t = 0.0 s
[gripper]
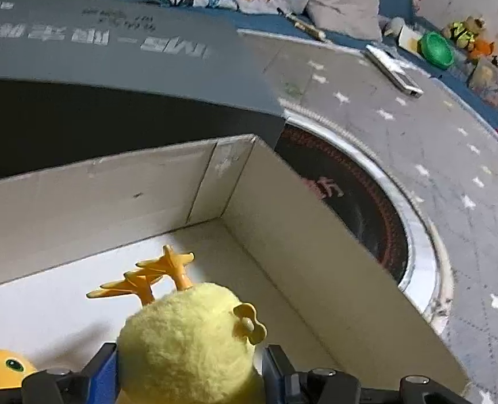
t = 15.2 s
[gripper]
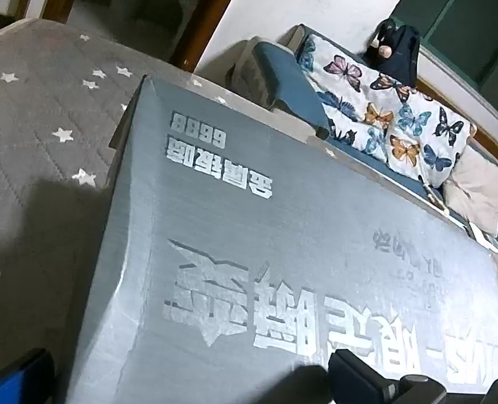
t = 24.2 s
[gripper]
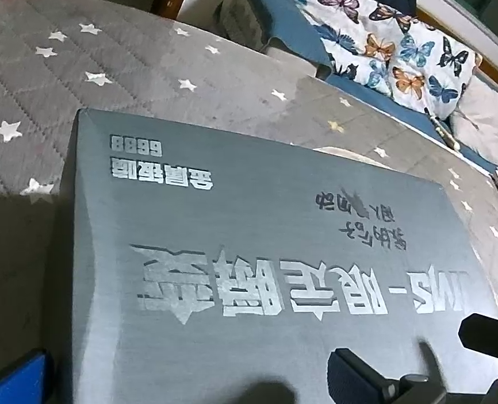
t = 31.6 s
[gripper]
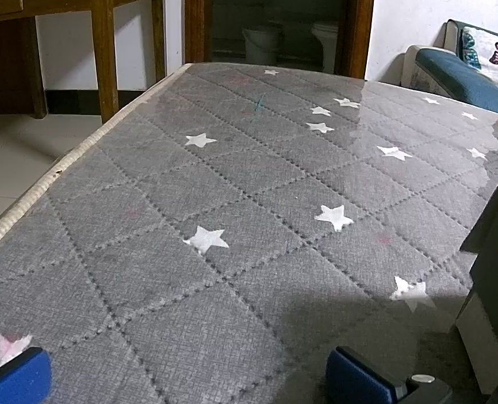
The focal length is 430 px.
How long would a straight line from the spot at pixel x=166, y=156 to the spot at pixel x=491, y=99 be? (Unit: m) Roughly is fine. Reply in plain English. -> The spot at pixel x=491, y=99 lies at a distance from the spot at pixel x=166, y=156 of about 1.22 metres.
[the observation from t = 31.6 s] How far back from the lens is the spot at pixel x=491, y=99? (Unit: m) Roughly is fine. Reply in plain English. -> The estimated depth of the spot at pixel x=491, y=99 from the camera is 1.16 metres.
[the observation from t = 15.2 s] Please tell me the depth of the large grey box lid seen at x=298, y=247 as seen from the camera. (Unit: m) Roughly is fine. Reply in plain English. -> The estimated depth of the large grey box lid seen at x=298, y=247 from the camera is 0.17 metres.
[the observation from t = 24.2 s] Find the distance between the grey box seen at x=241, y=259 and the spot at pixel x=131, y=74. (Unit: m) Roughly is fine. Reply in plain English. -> Measured point to point, the grey box seen at x=241, y=259 and the spot at pixel x=131, y=74 are 0.31 metres apart.
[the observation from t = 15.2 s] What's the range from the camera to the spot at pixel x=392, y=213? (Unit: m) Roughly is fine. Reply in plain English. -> From the lens, the spot at pixel x=392, y=213 is about 0.22 metres away.
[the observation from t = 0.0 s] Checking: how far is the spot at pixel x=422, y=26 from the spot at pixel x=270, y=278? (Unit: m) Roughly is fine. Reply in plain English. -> The estimated distance from the spot at pixel x=270, y=278 to the spot at pixel x=422, y=26 is 3.17 metres.
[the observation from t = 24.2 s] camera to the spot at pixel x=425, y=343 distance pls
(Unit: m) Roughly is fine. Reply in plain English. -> The distance between the lens and the spot at pixel x=425, y=343 is 0.20 metres.
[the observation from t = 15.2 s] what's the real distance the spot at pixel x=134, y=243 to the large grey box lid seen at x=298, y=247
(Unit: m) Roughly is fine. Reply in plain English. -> Going straight from the spot at pixel x=134, y=243 to the large grey box lid seen at x=298, y=247 covers 0.07 metres.
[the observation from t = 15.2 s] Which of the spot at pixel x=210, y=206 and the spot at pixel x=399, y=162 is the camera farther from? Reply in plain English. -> Comparing the spot at pixel x=399, y=162 and the spot at pixel x=210, y=206, the more distant object is the spot at pixel x=399, y=162.
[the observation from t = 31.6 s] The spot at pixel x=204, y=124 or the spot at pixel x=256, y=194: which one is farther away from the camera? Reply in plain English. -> Between the spot at pixel x=204, y=124 and the spot at pixel x=256, y=194, the object deeper in the scene is the spot at pixel x=204, y=124.
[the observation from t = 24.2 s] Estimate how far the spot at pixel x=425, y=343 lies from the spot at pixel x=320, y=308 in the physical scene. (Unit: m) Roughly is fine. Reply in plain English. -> The 3D distance between the spot at pixel x=320, y=308 and the spot at pixel x=425, y=343 comes to 0.07 metres.
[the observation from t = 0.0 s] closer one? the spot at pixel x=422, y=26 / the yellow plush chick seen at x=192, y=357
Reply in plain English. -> In the depth comparison of the spot at pixel x=422, y=26 and the yellow plush chick seen at x=192, y=357, the closer one is the yellow plush chick seen at x=192, y=357.
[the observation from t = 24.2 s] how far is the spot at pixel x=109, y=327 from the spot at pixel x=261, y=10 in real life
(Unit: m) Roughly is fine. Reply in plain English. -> The straight-line distance between the spot at pixel x=261, y=10 and the spot at pixel x=109, y=327 is 1.50 metres.
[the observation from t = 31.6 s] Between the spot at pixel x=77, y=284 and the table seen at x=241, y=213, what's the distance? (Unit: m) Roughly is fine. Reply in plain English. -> Measured in 3D, the distance from the spot at pixel x=77, y=284 to the table seen at x=241, y=213 is 0.10 metres.
